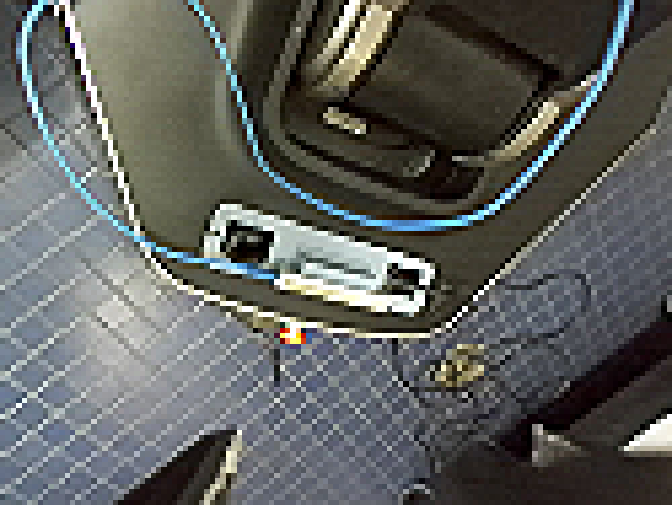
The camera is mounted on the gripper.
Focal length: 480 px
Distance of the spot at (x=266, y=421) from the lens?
About 90.7 centimetres from the camera.
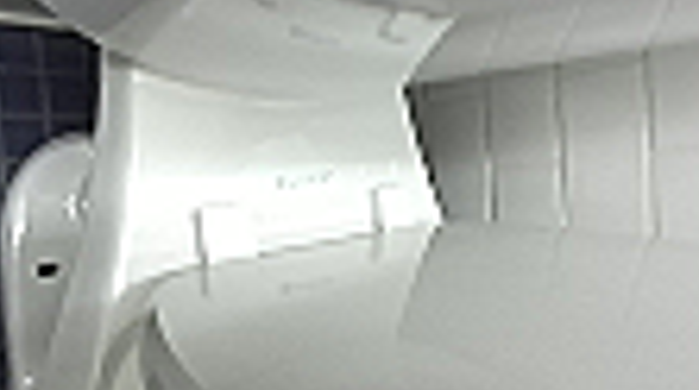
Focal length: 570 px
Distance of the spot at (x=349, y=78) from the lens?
About 40.3 centimetres from the camera.
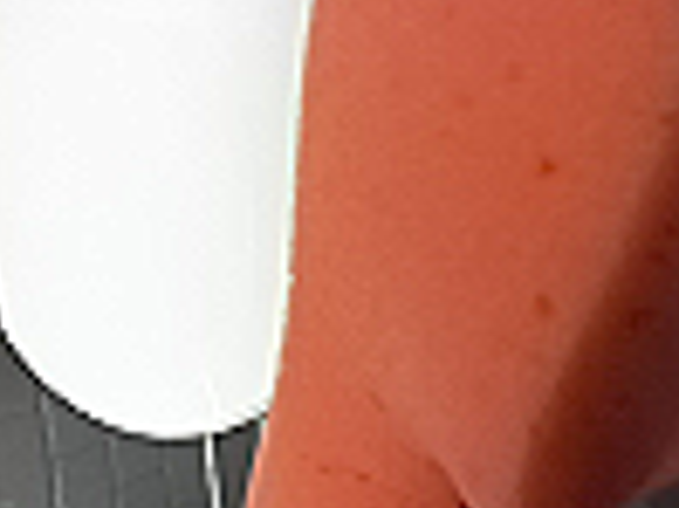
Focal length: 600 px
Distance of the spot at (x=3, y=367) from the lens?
About 85.4 centimetres from the camera.
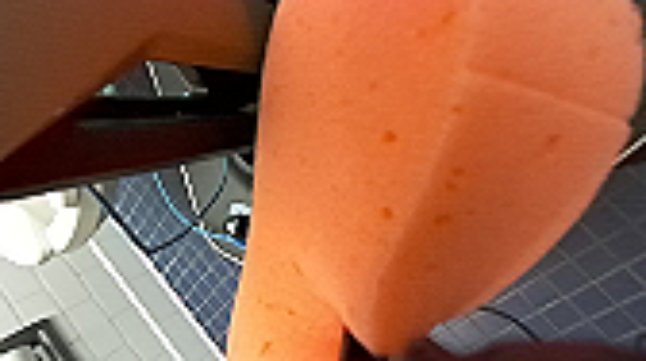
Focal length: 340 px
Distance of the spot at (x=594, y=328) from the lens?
About 60.5 centimetres from the camera.
